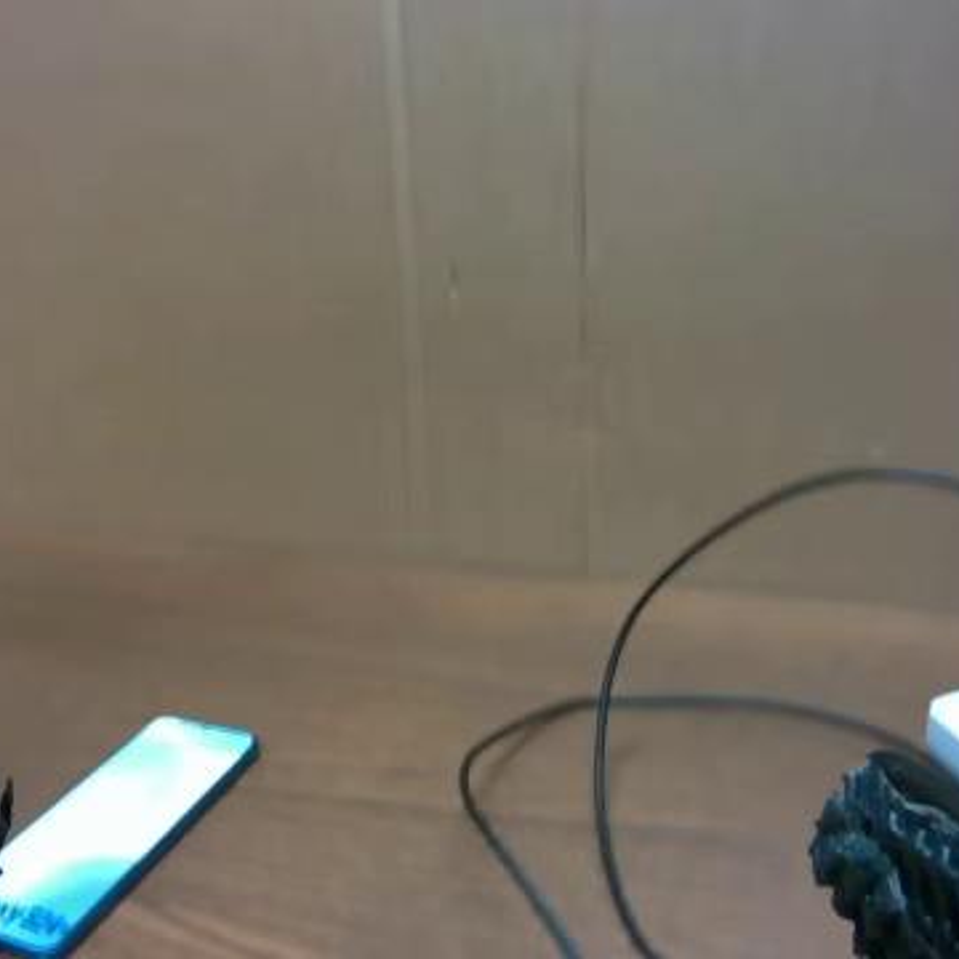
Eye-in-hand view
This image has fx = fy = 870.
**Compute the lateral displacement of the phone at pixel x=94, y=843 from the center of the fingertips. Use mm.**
From here, 166 mm left.

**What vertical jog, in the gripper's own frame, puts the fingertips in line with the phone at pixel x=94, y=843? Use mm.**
It's 265 mm down.

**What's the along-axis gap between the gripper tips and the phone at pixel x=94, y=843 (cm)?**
Still 23.3 cm.

